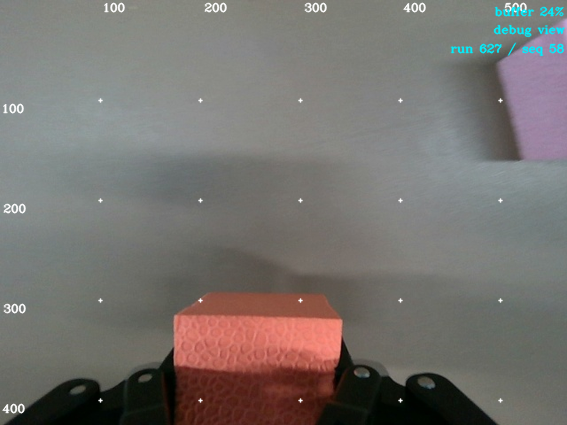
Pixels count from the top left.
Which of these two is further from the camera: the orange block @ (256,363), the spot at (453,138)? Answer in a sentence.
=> My answer is the spot at (453,138).
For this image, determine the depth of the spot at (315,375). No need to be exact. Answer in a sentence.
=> The depth is 12 centimeters.
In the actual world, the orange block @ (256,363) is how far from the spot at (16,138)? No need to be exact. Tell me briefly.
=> ~26 centimeters
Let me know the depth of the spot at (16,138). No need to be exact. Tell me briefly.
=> Somewhere near 26 centimeters.
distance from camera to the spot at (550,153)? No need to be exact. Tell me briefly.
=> Depth: 18 centimeters.
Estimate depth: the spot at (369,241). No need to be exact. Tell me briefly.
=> About 22 centimeters from the camera.
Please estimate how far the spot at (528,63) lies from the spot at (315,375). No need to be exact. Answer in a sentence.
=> That's roughly 19 centimeters.
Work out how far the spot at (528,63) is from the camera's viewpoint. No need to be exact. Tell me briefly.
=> About 18 centimeters.
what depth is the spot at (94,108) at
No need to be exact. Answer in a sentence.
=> The spot at (94,108) sits about 24 centimeters away.
